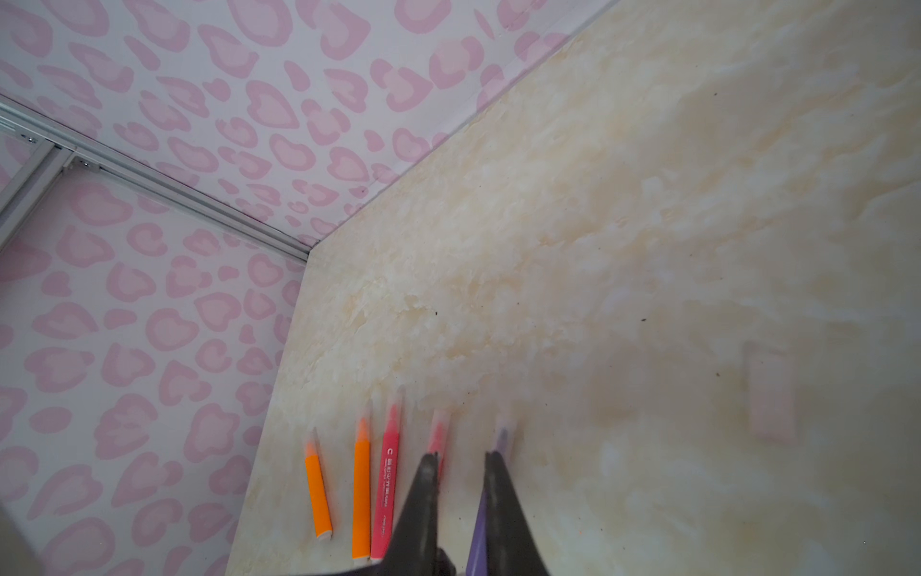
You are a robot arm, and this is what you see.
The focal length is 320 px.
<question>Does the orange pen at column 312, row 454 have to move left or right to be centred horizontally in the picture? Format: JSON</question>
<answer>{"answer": "right"}</answer>
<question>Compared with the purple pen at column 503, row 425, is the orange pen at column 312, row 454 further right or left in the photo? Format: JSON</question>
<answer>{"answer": "left"}</answer>
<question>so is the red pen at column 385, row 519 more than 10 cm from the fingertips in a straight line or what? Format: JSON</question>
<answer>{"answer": true}</answer>
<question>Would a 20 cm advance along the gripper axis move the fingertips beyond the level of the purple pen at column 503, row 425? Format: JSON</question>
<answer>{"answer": true}</answer>
